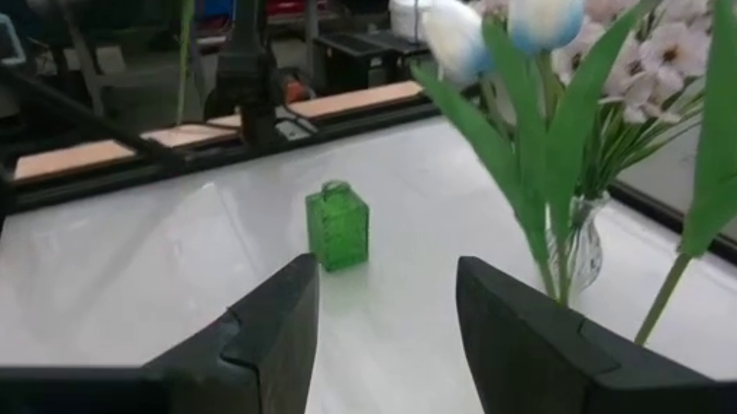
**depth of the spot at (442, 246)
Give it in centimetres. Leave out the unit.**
54.3

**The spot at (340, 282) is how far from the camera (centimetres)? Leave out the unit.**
49.0

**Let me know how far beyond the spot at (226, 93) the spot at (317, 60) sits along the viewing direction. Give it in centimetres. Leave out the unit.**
208.5

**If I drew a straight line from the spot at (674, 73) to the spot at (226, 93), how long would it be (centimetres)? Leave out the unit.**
54.9

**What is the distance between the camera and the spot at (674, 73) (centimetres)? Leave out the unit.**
25.7

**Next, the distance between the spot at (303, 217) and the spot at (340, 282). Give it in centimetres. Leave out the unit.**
12.8

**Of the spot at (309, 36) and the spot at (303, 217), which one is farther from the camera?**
spot at (309, 36)

